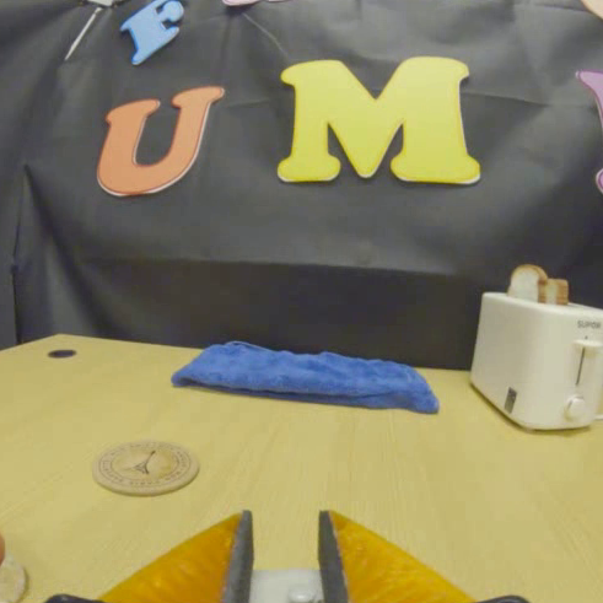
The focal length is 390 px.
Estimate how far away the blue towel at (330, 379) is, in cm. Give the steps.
True span ≈ 35.4 cm
Opposite edges: (190, 362), (433, 392)
Apparent span = √((433 - 190)² + (392 - 362)²) = 245 px
Distance = focal length × true span / apparent span = 390 × 35.4 / 245 = 56.4 cm
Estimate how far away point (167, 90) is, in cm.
69.6
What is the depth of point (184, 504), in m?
0.262
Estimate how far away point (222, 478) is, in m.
0.306
